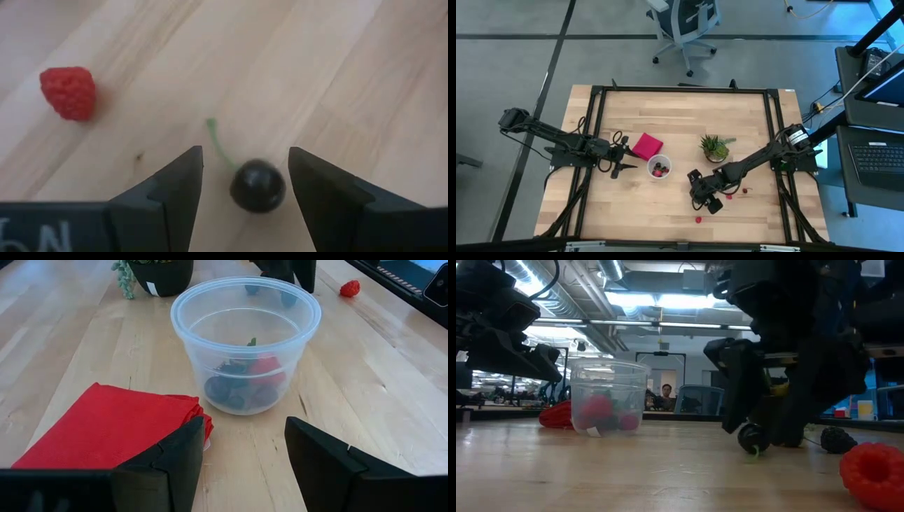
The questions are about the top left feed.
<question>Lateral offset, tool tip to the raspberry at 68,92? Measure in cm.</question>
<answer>8.2 centimetres left</answer>
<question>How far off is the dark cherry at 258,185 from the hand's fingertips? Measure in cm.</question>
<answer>1.3 centimetres</answer>
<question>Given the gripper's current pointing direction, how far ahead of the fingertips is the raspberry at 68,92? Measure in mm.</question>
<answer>7 millimetres</answer>
